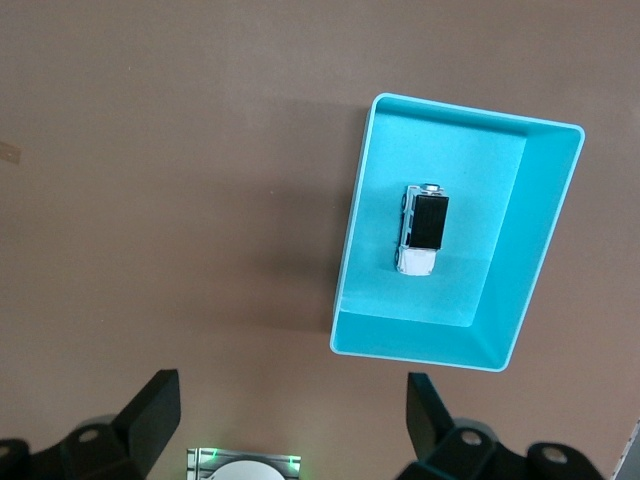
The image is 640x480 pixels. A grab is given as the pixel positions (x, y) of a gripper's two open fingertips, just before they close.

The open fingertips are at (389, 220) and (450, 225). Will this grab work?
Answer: Yes

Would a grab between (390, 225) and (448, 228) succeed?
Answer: Yes

